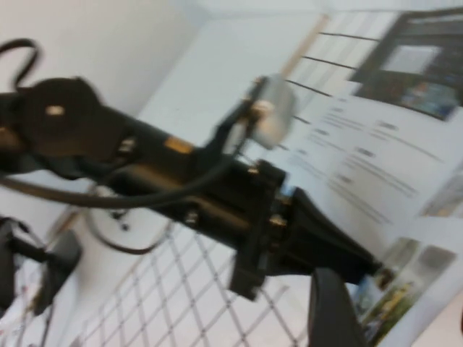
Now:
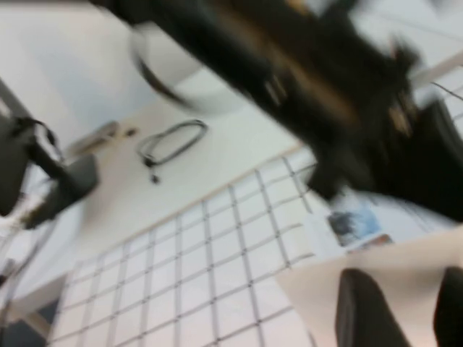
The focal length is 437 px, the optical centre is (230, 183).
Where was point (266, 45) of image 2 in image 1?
moved
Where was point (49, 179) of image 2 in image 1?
[40, 264]
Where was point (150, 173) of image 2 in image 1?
[119, 223]
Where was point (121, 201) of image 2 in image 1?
[104, 257]
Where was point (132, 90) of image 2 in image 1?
hidden
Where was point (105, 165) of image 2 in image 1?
[83, 233]
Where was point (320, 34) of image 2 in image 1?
moved
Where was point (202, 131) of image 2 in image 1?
hidden
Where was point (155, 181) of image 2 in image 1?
[126, 228]
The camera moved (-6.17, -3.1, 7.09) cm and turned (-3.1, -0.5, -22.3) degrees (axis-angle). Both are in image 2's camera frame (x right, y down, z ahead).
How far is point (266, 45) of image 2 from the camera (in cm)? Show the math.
Match in image 1: it moved, so can't triangulate
Estimated depth ≈ 20.4 cm
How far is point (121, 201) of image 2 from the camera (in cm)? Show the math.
Match in image 1: (104, 257)
Lens distortion: small
Corrected for the turn = (104, 257) rotated by (3.1, 0.5, 22.3) degrees = (95, 181)
Disparity in x = 95 − 121 = -26 px
Pixels from centre = 95 − 230 = -135 px
Depth = (focal length × move right − pixels from centre × move ahead) / disparity = (437 × (-6.17) − (-135) × 7.09) / (-26) = (-2696.29 − (-957.15)) / (-26) = -1739.14 / (-26) = 66.9 cm
